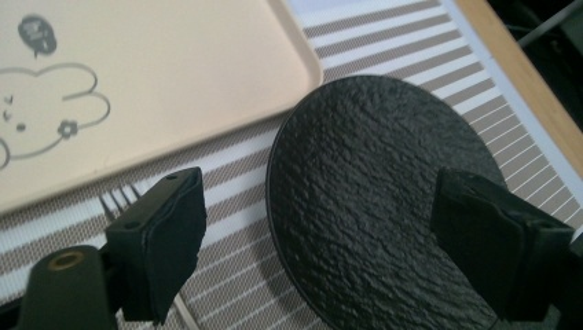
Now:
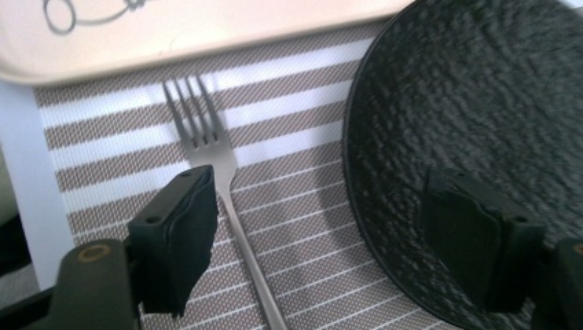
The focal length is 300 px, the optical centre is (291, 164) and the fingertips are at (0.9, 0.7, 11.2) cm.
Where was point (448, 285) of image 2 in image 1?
[387, 323]
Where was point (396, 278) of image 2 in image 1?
[340, 328]
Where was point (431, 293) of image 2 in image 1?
out of view
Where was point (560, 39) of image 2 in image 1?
[416, 107]
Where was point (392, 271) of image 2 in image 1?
[335, 322]
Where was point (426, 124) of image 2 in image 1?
[337, 187]
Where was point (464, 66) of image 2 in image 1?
[355, 137]
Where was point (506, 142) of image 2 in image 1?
[403, 188]
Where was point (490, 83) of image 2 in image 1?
[378, 146]
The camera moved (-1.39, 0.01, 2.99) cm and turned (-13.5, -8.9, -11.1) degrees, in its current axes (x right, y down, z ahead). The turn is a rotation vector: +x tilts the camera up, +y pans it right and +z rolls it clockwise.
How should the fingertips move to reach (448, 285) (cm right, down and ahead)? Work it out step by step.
Same point in image 1: (387, 323)
Lens distortion: small
Corrected for the turn = (387, 323) rotated by (13.5, 8.9, 11.1) degrees = (404, 266)
Disparity in x = 404 − 448 = -44 px
Pixels from centre = 404 − 291 = 113 px
Depth = (focal length × move right − pixels from centre × move ahead) ÷ disparity = (300 × (-1.39) − 113 × 2.99) ÷ (-44) = (-417 − 337.87) ÷ (-44) = -754.87 ÷ (-44) = 17.2 cm
Right of the camera = (x − centre x) × depth ÷ focal length = (448 − 291) × 17.2 ÷ 300 = 9.0 cm
Down from the camera = (y − centre y) × depth ÷ focal length = (285 − 164) × 17.2 ÷ 300 = 6.9 cm
From the fingertips = (right, down, depth) − fingertips = (9.0, 6.9, 17.2) − (0.9, 0.7, 11.2) = (8.1, 6.2, 6.0) cm
If I closed now, would that point be between the fingertips? no
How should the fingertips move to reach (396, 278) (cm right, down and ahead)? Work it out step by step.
Same point in image 1: (340, 328)
Lens distortion: small
Corrected for the turn = (340, 328) rotated by (13.5, 8.9, 11.1) degrees = (358, 259)
Disparity in x = 358 − 396 = -38 px
Pixels from centre = 358 − 291 = 67 px
Depth = (focal length × move right − pixels from centre × move ahead) ÷ disparity = (300 × (-1.39) − 67 × 2.99) ÷ (-38) = (-417 − 200.33) ÷ (-38) = -617.33 ÷ (-38) = 16.2 cm
Right of the camera = (x − centre x) × depth ÷ focal length = (396 − 291) × 16.2 ÷ 300 = 5.7 cm
Down from the camera = (y − centre y) × depth ÷ focal length = (278 − 164) × 16.2 ÷ 300 = 6.2 cm
From the fingertips = (right, down, depth) − fingertips = (5.7, 6.2, 16.2) − (0.9, 0.7, 11.2) = (4.8, 5.5, 5.0) cm
If I closed now, would that point be between the fingertips? no
